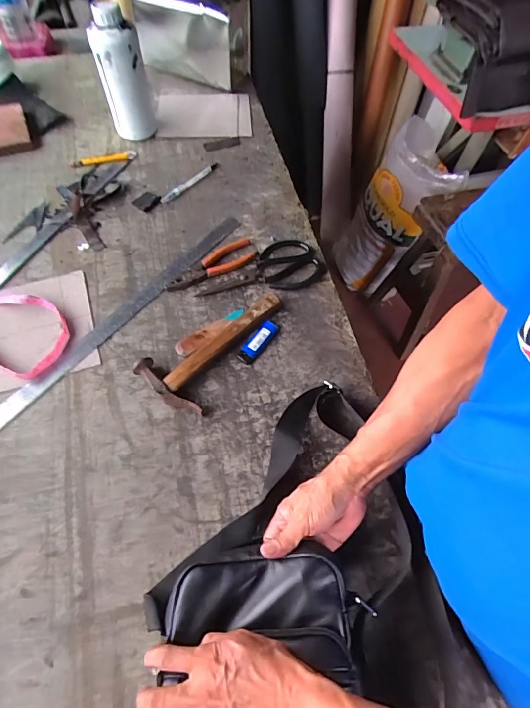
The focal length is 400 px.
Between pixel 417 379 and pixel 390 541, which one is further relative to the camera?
pixel 390 541

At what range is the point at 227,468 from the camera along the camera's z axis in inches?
20.62

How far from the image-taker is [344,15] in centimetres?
131.9

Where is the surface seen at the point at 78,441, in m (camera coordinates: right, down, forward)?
(-0.253, 0.119, 0.538)

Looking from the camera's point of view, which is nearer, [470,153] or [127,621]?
[127,621]

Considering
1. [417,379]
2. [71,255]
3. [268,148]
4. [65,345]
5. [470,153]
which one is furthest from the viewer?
[470,153]

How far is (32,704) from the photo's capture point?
40.4 cm

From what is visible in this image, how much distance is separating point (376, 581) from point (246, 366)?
32.5 cm

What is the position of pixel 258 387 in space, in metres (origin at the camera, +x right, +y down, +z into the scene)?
(-0.009, 0.050, 0.583)

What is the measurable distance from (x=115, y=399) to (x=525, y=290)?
50.3 centimetres

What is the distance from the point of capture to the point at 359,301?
1691 mm

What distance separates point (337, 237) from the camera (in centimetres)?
181.6

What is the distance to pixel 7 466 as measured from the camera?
1.693ft

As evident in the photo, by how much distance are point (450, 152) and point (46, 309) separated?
4.671 ft

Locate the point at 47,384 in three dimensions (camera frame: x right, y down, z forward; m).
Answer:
(-0.319, 0.044, 0.580)

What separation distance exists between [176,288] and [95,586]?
43.2 centimetres

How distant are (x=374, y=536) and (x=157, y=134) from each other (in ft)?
2.902

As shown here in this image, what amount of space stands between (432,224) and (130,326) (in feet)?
3.028

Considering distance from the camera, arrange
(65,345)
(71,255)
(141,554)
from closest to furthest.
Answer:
(141,554) → (65,345) → (71,255)

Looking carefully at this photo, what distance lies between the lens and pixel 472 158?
1.347 metres

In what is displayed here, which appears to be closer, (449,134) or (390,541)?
(390,541)

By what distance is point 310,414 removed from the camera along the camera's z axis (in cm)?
56.4

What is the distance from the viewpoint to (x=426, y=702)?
41.0cm
